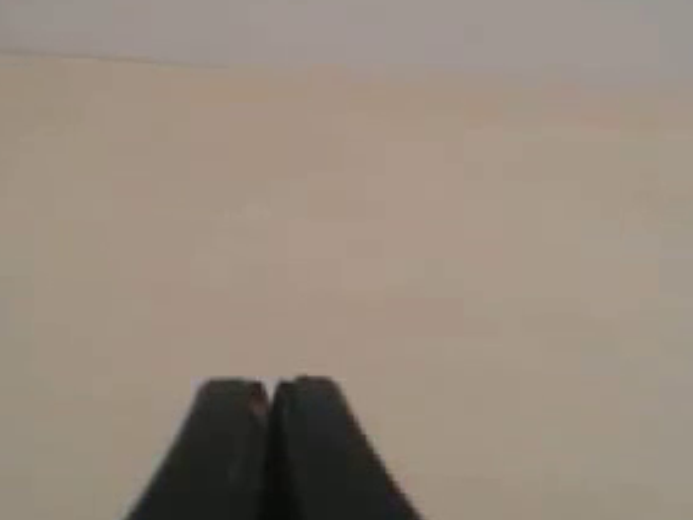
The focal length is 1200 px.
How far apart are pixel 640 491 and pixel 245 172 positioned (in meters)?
0.24

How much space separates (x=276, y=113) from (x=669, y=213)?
0.20 m

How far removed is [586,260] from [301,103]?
7.27 inches

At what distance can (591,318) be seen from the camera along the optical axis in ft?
1.65

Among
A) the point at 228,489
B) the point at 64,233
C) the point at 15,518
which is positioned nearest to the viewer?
the point at 228,489

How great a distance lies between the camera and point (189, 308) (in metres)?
0.47

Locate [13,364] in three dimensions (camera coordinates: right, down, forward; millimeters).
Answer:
(-120, 38, 434)

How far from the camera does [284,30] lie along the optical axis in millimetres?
662

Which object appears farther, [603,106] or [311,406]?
[603,106]

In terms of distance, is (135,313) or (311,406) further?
(135,313)

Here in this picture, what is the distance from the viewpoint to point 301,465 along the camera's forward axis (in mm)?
99

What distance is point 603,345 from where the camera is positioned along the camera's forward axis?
487 millimetres

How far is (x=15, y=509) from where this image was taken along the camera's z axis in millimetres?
378

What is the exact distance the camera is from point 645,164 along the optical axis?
24.47 inches

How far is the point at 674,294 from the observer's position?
0.52 m

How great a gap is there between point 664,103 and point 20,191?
36.4 cm

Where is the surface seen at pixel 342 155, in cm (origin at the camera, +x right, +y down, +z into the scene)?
(-0.2, -5.2, 59.9)

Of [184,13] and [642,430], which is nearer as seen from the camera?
[642,430]

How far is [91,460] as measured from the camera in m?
0.40

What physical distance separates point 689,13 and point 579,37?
0.194 feet

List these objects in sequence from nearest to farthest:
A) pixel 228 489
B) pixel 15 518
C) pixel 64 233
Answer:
1. pixel 228 489
2. pixel 15 518
3. pixel 64 233

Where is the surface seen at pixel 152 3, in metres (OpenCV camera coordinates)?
(-0.107, -0.141, 0.649)

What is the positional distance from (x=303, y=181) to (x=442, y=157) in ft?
0.26
